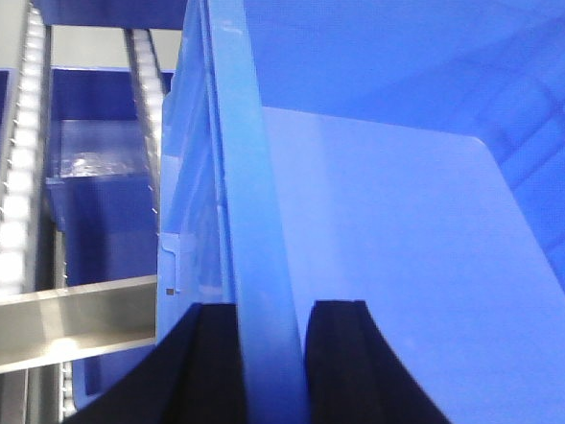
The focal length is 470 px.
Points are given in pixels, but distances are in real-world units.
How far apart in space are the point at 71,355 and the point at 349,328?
1.258 feet

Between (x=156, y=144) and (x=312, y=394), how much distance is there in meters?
0.471

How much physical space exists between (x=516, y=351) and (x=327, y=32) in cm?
25.2

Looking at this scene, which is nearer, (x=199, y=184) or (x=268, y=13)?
(x=199, y=184)

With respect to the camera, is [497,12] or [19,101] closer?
[497,12]

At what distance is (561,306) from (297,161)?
226 mm

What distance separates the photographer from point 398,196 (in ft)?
1.229

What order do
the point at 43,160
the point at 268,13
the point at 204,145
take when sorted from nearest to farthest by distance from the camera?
the point at 204,145
the point at 268,13
the point at 43,160

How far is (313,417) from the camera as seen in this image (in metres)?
0.082

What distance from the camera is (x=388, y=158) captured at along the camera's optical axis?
38.8 cm

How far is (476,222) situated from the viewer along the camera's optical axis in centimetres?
38.6

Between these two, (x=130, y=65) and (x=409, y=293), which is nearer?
(x=409, y=293)

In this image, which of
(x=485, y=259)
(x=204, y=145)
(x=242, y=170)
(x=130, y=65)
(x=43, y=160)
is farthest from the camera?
(x=130, y=65)

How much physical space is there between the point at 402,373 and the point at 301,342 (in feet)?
0.118

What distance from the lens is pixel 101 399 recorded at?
0.075m

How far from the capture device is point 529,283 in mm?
370

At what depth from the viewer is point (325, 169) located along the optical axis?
361 mm

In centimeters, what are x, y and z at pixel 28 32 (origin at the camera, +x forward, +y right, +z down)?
(64.9, -35.5, -25.1)

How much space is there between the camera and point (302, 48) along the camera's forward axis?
12.54 inches

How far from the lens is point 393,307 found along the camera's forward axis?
1.059ft

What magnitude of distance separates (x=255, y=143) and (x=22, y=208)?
0.401m

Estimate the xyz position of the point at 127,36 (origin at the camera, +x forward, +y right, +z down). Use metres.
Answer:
(0.675, -0.225, -0.253)

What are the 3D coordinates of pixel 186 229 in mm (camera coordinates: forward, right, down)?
(231, -47, 9)
